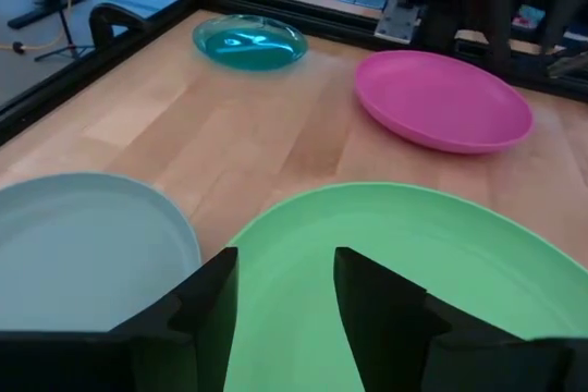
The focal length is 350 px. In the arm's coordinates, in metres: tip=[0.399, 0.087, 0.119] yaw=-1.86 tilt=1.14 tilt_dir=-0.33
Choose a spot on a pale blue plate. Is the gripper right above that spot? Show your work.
Pale blue plate: pixel (54, 257)
Spot straight below the gripper: (251, 385)
Error right in the picture ≈ -0.138 m
Error up in the picture ≈ 0.081 m
Picture right, in the arm's axes = (cos(yaw), sin(yaw)) = (cos(-1.86), sin(-1.86)) = (-0.285, -0.958)
Picture up, in the arm's axes = (-sin(yaw), cos(yaw)) = (0.958, -0.285)
Move = error right × picture right + error up × picture up = -0.138 × (-0.285, -0.958) + 0.081 × (0.958, -0.285) = (0.117, 0.109) m
New position = tip + move = (0.399, 0.087) + (0.117, 0.109) = (0.516, 0.196) m
Length of the move = √(0.117² + 0.109²) = 0.160 m
Lined up (within 0.02 m)? 0.160 ≥ 0.02, so no
